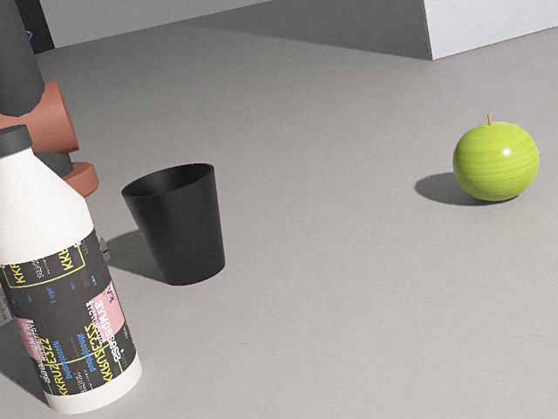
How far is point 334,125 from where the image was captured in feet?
3.542

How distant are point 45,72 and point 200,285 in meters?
3.211

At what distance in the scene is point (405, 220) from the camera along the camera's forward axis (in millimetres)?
661

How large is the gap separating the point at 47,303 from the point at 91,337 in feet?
0.124

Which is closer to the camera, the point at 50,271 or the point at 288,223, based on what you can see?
the point at 50,271

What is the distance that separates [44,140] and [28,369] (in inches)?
19.51

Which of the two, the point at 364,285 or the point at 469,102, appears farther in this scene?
the point at 469,102

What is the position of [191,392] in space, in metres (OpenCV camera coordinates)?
(-0.059, 0.123, 0.468)

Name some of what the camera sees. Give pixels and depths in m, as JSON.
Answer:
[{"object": "cup", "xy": [180, 222], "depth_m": 0.606}]

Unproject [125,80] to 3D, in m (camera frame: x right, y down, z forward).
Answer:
(-0.515, -0.431, 2.333)

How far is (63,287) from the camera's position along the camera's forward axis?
1.466 feet

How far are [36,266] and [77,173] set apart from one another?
59.8 centimetres

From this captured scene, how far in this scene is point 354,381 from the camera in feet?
1.435

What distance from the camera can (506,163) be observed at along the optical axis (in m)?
0.613

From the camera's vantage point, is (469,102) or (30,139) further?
(469,102)

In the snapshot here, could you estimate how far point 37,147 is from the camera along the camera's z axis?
97.8 centimetres

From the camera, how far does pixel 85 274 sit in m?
0.456

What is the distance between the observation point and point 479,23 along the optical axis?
4.569 feet
